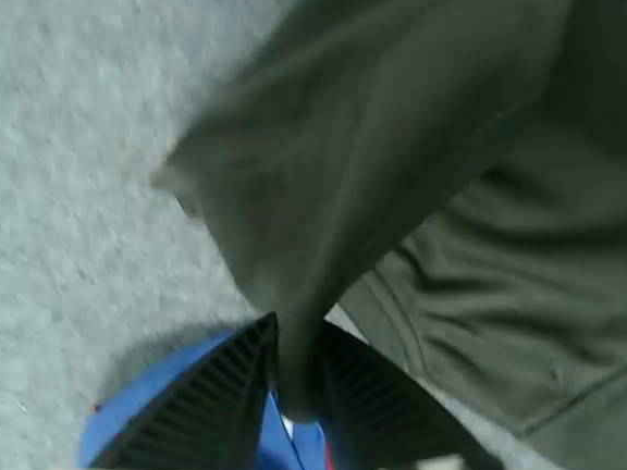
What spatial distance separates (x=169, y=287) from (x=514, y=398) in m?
0.174

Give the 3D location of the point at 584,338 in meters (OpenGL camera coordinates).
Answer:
(0.104, -0.040, -0.187)

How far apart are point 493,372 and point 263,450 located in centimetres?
10.7

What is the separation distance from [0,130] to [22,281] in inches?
3.41

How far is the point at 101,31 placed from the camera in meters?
0.237

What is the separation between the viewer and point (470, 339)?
20.2 centimetres

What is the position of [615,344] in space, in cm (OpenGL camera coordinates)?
(11.4, -4.1, -18.4)

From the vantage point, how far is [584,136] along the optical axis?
174 millimetres

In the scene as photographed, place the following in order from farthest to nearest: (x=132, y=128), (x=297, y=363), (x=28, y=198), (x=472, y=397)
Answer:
(x=28, y=198)
(x=132, y=128)
(x=472, y=397)
(x=297, y=363)

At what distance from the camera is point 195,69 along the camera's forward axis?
22.7cm

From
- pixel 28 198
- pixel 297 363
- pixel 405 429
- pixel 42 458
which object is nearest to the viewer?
pixel 405 429

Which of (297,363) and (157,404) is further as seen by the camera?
(297,363)

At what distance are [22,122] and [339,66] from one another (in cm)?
17.9

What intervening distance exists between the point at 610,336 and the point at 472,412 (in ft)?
0.209

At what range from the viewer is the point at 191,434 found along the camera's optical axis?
0.087m

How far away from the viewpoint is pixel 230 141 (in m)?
0.216

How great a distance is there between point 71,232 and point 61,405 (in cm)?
11.5

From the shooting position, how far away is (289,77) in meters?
0.199

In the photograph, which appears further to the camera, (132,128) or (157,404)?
(132,128)

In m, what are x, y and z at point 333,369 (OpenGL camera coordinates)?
(0.004, -0.030, -0.108)

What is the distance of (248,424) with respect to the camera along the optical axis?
0.098 m

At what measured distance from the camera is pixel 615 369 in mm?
186

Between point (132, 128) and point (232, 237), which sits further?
point (132, 128)
